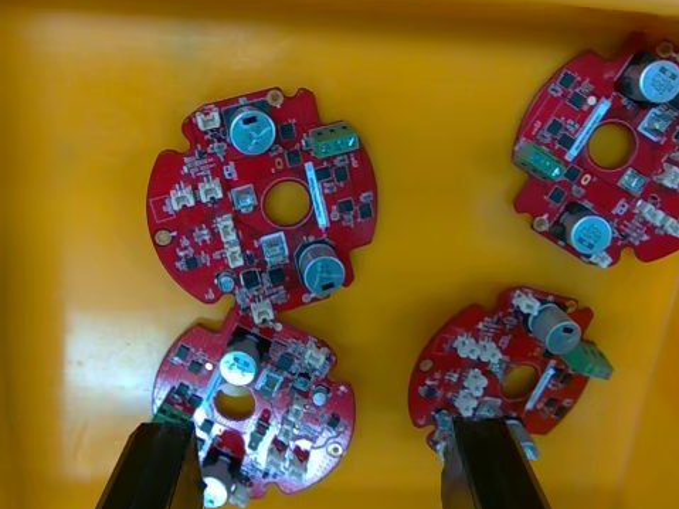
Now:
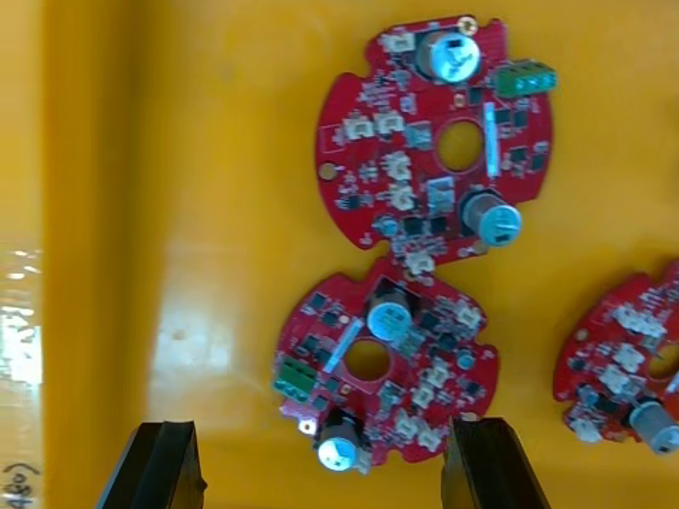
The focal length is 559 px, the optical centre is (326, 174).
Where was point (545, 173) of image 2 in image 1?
[375, 220]
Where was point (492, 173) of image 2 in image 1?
[323, 225]
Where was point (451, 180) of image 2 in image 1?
[283, 235]
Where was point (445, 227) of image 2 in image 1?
[284, 277]
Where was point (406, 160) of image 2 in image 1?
[230, 223]
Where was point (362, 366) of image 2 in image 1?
[231, 407]
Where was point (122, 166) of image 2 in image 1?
out of view
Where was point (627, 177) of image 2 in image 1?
[454, 217]
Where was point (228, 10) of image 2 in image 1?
[61, 100]
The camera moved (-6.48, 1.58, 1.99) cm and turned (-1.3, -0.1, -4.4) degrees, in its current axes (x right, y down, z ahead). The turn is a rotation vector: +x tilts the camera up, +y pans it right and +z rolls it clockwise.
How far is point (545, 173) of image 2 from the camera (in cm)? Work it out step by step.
Same point in image 1: (375, 220)
Lens distortion: small
Corrected for the turn = (375, 220) rotated by (1.3, 0.1, 4.4) degrees = (373, 211)
Parallax in x = 373 - 545 = -172 px
Pixels from centre = 373 - 326 = 47 px
Depth = (focal length * move right - pixels from centre * move ahead) / parallax = (559 * (-6.48) - 47 * 1.99) / (-172) = (-3622.32 - 93.53) / (-172) = -3715.85 / (-172) = 21.6 cm
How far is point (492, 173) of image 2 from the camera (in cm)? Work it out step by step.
Same point in image 1: (323, 225)
Lens distortion: small
Corrected for the turn = (323, 225) rotated by (1.3, 0.1, 4.4) degrees = (321, 212)
Parallax in x = 321 - 492 = -171 px
Pixels from centre = 321 - 326 = -5 px
Depth = (focal length * move right - pixels from centre * move ahead) / parallax = (559 * (-6.48) - (-5) * 1.99) / (-171) = (-3622.32 - (-9.95)) / (-171) = -3612.37 / (-171) = 21.1 cm
